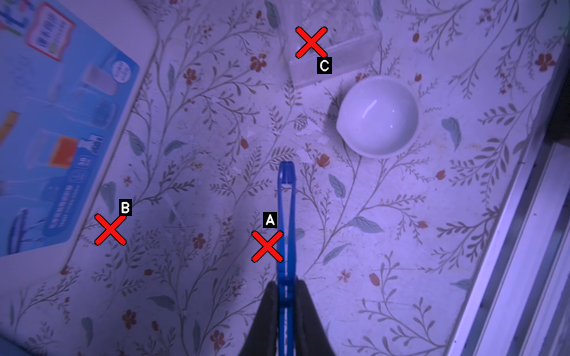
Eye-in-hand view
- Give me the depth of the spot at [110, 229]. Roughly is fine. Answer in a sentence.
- The camera is 8 inches from the spot at [110, 229].
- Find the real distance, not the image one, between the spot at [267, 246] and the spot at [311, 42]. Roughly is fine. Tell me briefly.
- Roughly 8 inches in a straight line.
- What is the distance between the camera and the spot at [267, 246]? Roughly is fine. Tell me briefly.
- About 8 inches.
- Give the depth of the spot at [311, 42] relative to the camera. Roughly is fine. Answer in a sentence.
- The depth is 8 inches.
